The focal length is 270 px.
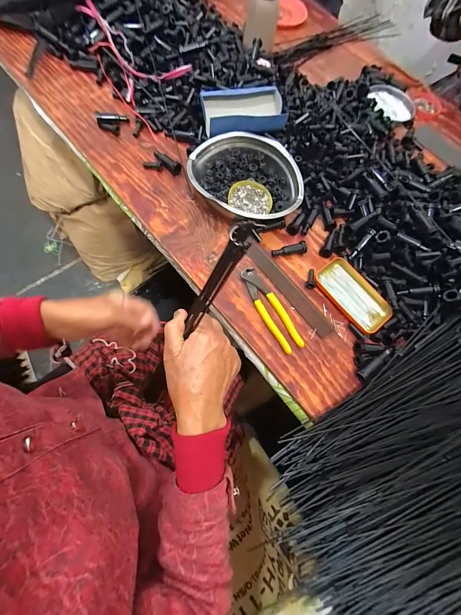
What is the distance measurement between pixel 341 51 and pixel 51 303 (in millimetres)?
1100

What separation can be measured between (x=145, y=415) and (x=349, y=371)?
0.361m

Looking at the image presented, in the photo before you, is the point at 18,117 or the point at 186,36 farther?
the point at 18,117

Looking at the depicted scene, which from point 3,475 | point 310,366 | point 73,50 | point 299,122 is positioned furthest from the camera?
point 73,50

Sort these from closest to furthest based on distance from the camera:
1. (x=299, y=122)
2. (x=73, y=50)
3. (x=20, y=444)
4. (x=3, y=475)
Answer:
1. (x=3, y=475)
2. (x=20, y=444)
3. (x=299, y=122)
4. (x=73, y=50)

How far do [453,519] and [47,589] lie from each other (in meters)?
0.478

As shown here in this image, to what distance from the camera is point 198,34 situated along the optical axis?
2.270 ft

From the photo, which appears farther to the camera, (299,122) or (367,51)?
(367,51)

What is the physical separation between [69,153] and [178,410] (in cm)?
96.2

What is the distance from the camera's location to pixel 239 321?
472 millimetres

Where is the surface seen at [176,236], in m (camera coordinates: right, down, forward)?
(-0.102, -0.134, 0.518)

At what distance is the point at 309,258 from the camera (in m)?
0.540

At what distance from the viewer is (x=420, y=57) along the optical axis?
5.062ft

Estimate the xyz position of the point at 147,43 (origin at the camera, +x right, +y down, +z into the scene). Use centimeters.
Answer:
(-18.9, -60.3, 63.2)

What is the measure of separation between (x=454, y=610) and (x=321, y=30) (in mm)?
1406

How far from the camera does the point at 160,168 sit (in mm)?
565

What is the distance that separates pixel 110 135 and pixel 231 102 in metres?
0.267

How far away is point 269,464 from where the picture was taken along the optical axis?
2.378ft

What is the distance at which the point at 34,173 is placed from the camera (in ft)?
3.146

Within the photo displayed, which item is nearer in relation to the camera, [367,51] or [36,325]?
[36,325]

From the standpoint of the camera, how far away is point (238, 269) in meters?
0.504

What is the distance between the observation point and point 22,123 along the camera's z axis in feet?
2.867

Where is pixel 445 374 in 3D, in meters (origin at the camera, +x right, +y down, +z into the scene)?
(0.345, 0.109, 0.435)
